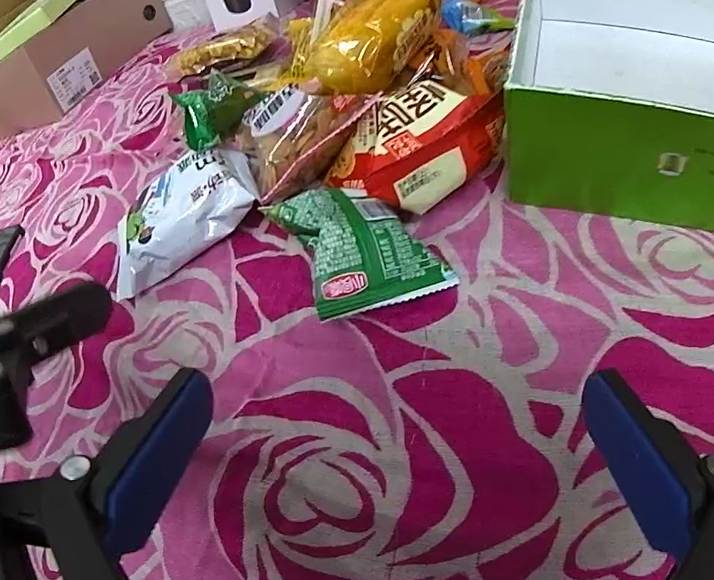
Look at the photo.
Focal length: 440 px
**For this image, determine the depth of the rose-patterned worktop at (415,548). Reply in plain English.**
In camera coordinates, the rose-patterned worktop at (415,548) has a depth of 12.5 cm.

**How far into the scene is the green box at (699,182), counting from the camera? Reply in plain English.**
The distance between the lens and the green box at (699,182) is 14.0 cm.

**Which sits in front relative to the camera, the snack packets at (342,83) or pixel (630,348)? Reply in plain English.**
Weighing the snack packets at (342,83) against pixel (630,348) for camera distance, the nearer is pixel (630,348).

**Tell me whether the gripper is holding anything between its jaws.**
No, the jaws are empty.

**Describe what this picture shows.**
A gripper with two blue-padded jaws reaches over a pink rose-patterned cloth, with a pile of colourful snack packets and an open green box with a white inside beyond it.

